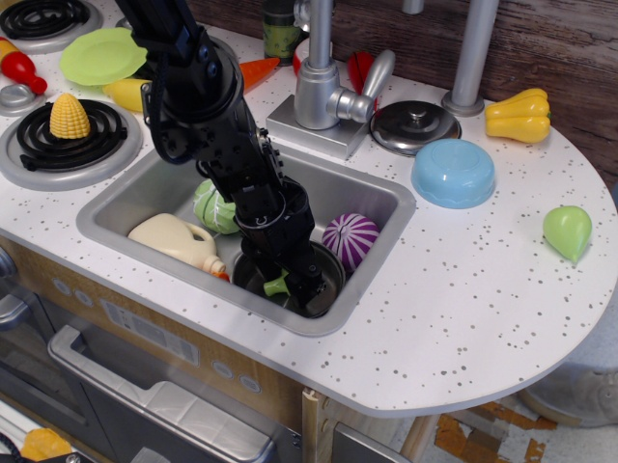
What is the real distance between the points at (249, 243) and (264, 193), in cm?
9.4
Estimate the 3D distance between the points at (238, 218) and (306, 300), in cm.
10.9
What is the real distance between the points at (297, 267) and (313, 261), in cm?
1.3
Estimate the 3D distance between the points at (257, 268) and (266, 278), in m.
0.017
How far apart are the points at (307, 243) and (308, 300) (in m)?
0.064
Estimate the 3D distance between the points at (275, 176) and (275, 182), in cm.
1.0
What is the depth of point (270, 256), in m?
0.473
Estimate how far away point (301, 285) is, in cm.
47.6
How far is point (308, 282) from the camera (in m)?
0.471
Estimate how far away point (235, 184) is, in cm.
41.8
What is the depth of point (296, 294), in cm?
48.3
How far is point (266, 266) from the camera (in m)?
0.526
